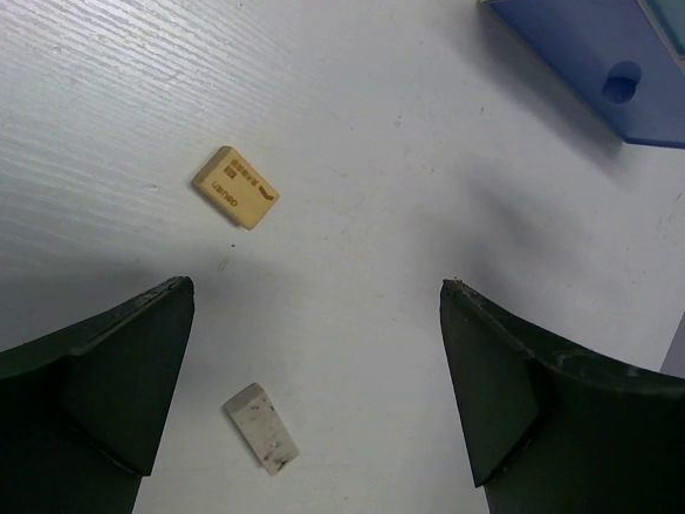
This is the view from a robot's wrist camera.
Operator: How far to go forward till I'm level with the tan eraser @ (228,180)?
Robot: 6.2 centimetres forward.
Operator: Which way, and how far, should the hand shift sideways to be centered on the tan eraser @ (228,180)?
Robot: Something like 3.9 centimetres to the left.
